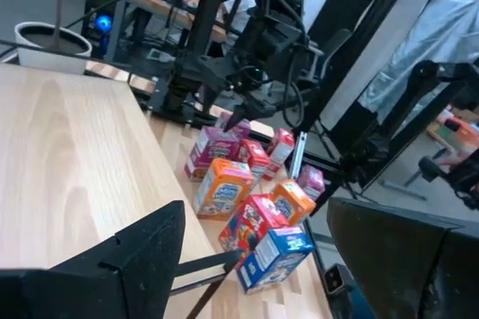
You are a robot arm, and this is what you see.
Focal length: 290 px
As seen in the photo, from the red box @ (256, 217) the gripper is off to the left.
Best lateral move for the gripper to clear the blue box @ (284, 247): left.
Gripper direction (vertical, image) to get away from the blue box @ (284, 247): up.
To line up with the orange box @ (224, 187), the gripper should sidestep left.
In image terms, the vertical direction the blue box @ (284, 247) must move to reach the orange box @ (224, 187) is up.
